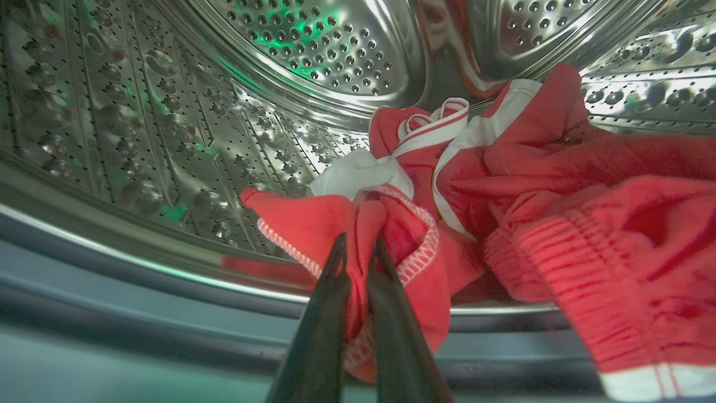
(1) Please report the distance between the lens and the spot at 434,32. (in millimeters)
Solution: 271 mm
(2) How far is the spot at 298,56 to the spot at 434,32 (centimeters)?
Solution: 15.4 cm
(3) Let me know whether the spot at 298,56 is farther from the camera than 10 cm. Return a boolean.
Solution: true
